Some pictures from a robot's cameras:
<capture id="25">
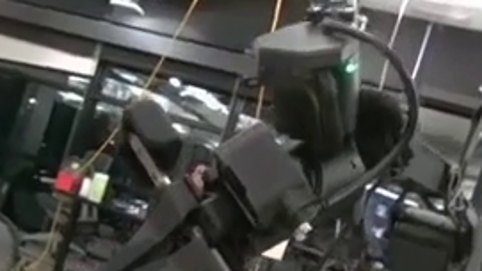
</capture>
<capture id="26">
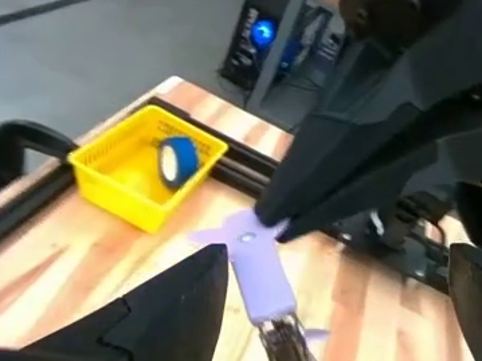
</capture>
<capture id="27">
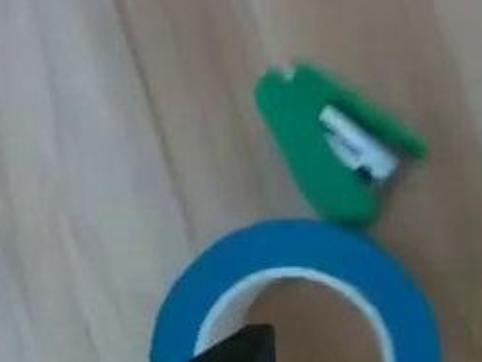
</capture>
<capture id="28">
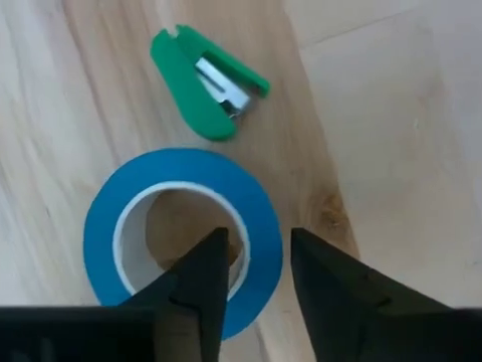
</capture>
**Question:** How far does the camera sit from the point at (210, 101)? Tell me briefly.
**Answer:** 10.2 cm or so.

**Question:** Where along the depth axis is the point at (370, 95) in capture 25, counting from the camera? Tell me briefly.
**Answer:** 39.3 cm or so.

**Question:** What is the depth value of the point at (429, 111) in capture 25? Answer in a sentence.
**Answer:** The point at (429, 111) in capture 25 sits about 503.8 cm away.

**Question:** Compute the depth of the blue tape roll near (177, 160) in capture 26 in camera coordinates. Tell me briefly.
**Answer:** 52.0 cm or so.

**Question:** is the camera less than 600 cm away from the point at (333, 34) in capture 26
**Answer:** Yes.

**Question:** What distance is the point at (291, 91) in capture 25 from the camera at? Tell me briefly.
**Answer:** Roughly 36.3 cm.

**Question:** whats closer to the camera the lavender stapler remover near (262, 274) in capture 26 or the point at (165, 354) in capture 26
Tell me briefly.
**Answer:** The point at (165, 354) in capture 26, it seems.

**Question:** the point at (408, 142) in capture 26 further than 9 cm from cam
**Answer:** Yes.

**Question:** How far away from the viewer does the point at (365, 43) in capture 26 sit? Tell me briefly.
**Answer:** Maybe 13.6 cm.

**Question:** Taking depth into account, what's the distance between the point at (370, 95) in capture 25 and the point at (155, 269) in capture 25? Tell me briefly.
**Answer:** Close to 18.2 cm.

